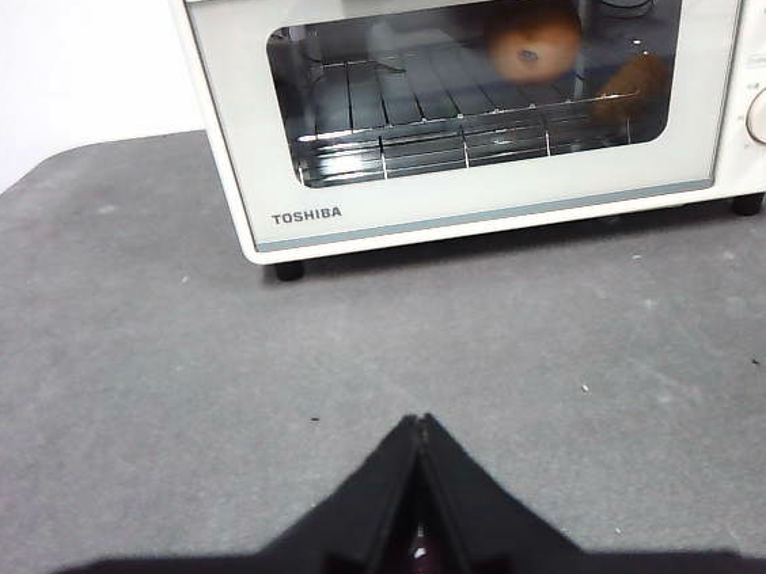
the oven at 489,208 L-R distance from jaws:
2 in right
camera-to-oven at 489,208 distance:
15 in
